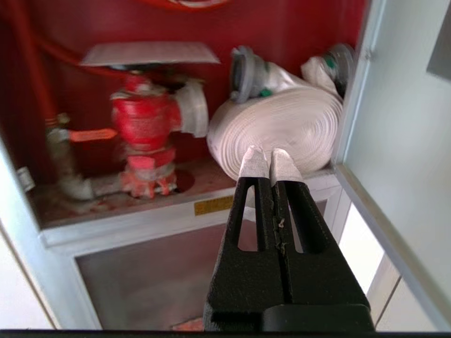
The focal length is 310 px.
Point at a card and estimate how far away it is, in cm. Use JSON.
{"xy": [149, 53], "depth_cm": 49.0}
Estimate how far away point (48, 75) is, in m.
0.547
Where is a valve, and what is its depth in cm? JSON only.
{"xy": [146, 122], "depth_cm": 52.9}
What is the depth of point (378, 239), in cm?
53.5
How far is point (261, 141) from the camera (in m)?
0.637
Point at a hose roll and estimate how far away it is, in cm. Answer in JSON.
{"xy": [278, 126], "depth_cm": 63.7}
